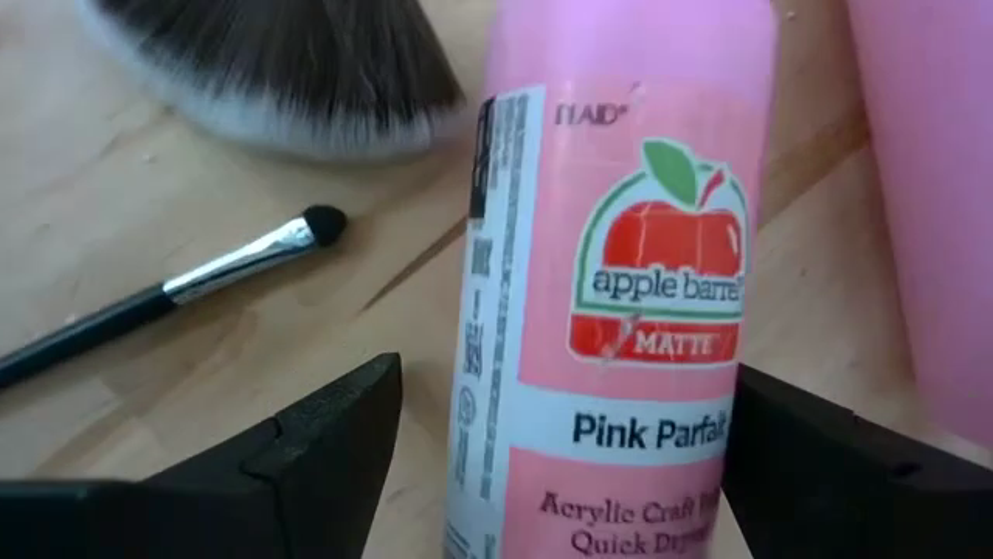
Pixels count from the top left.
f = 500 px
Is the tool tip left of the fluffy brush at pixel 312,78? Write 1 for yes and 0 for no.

0

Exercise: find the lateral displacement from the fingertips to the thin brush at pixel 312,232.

About 4.9 centimeters to the left, I think.

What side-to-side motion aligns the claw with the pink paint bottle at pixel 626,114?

I'd say 0.7 centimeters to the right.

